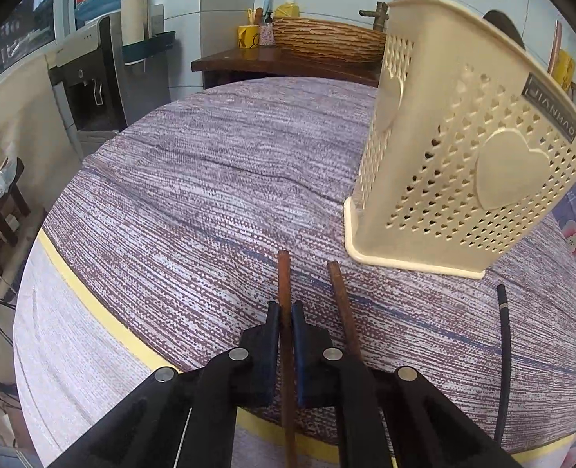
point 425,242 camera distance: 13.4 centimeters.
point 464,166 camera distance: 8.5 centimeters.
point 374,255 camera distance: 15.3 centimeters.
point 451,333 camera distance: 12.4 centimeters.
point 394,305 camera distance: 13.6 centimeters.
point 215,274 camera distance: 14.1 centimeters.
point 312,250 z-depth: 15.9 centimeters.
